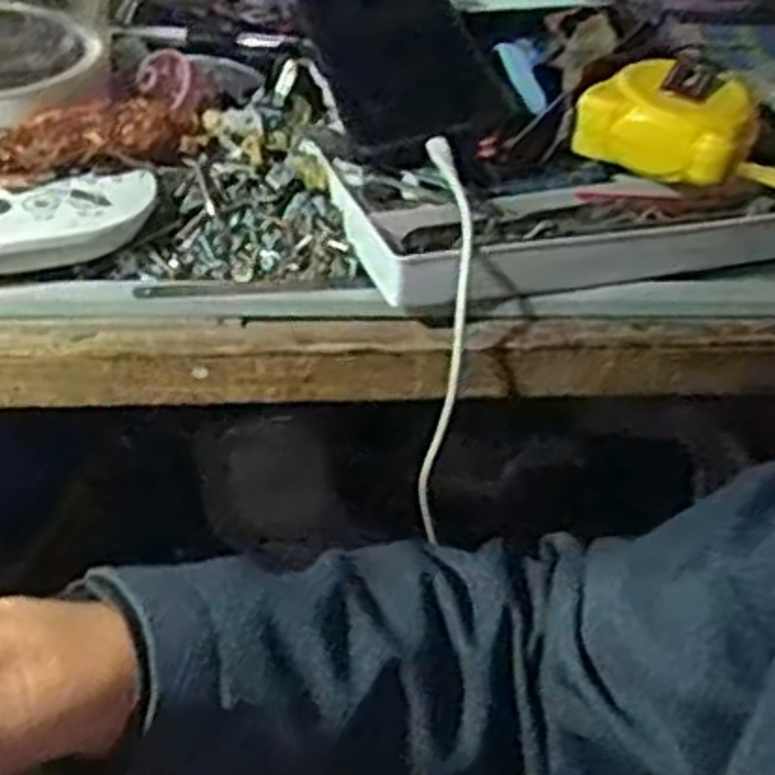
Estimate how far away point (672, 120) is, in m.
0.528
